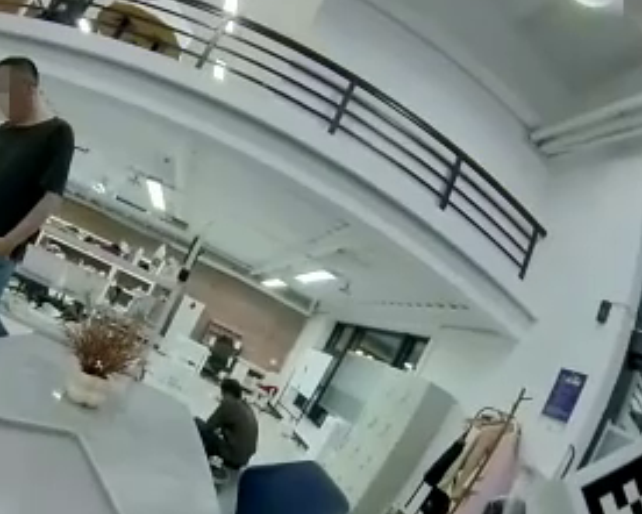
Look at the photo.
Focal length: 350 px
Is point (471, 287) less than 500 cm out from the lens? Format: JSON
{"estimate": true}
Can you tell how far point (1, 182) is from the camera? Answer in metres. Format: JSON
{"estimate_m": 1.005}
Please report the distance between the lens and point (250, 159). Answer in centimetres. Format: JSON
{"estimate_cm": 294.0}
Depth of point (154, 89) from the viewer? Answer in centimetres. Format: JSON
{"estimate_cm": 265.0}
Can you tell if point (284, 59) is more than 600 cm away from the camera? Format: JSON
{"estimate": false}
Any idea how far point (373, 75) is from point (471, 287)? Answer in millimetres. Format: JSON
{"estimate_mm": 2171}
